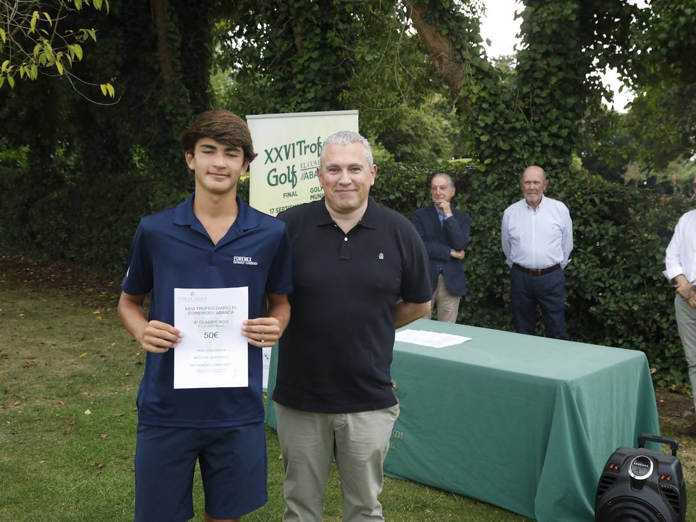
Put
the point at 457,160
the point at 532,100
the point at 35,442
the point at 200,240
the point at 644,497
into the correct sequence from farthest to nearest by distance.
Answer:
1. the point at 457,160
2. the point at 532,100
3. the point at 35,442
4. the point at 644,497
5. the point at 200,240

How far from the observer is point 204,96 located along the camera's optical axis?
13.2 meters

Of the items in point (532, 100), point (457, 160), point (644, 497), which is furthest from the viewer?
point (457, 160)

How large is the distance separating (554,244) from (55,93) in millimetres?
11588

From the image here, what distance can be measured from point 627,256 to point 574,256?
1.71 ft

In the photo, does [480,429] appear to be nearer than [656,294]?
Yes

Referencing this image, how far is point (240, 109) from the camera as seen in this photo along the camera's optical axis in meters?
15.7

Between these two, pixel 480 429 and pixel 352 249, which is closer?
pixel 352 249

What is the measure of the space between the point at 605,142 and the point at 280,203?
4.97 m

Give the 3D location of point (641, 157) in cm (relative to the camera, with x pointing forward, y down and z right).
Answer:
(1070, -160, 454)

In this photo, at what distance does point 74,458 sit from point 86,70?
9186mm

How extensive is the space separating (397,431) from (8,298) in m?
9.40

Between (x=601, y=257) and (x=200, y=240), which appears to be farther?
(x=601, y=257)

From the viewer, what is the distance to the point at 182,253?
2.40 metres

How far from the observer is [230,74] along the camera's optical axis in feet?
50.3

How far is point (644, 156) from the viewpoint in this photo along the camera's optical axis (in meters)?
10.9

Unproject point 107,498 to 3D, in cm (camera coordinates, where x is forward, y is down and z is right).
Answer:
(442, 151, -153)

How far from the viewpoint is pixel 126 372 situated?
7.40 metres

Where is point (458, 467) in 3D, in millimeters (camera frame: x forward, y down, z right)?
(4303, 1280, 687)

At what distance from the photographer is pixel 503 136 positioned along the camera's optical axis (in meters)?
8.16

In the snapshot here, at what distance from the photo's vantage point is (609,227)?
7.11 meters

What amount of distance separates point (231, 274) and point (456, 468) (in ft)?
8.21

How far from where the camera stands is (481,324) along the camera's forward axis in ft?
27.1
